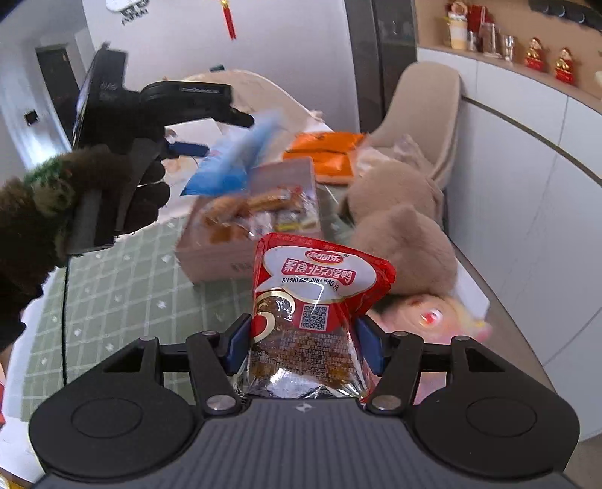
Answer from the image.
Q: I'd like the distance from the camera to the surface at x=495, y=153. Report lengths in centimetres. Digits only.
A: 84.6
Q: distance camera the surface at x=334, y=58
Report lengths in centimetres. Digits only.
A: 171.0
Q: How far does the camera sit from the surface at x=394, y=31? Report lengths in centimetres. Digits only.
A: 112.3
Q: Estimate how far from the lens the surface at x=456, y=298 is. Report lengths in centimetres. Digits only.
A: 22.9
